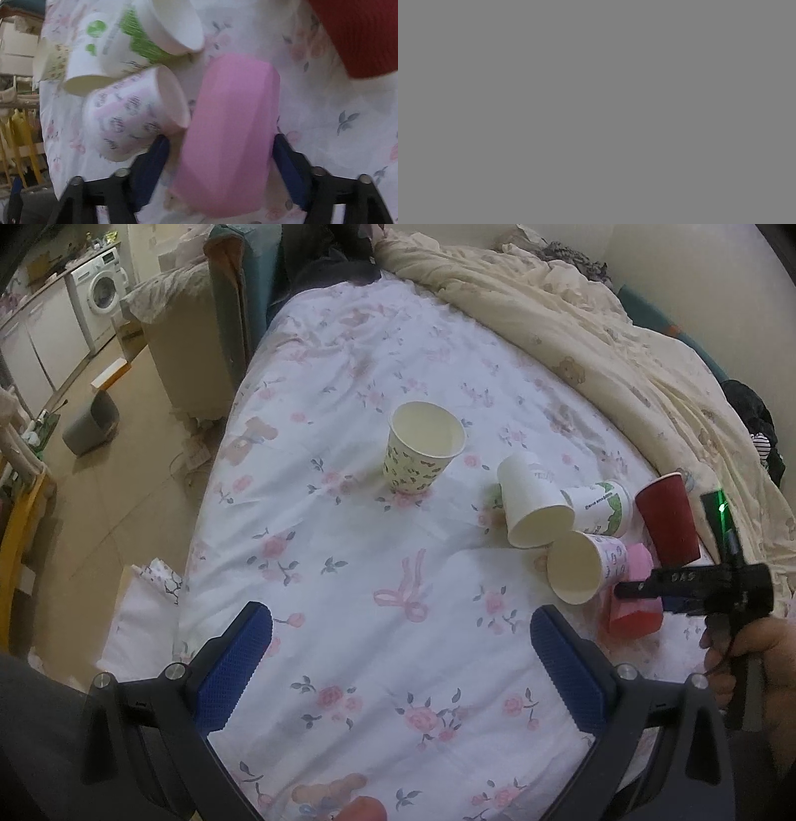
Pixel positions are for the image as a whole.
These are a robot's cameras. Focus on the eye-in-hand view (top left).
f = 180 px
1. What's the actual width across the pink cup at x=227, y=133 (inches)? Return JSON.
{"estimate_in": 2.0}
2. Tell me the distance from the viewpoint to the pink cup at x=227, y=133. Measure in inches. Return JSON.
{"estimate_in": 3.6}
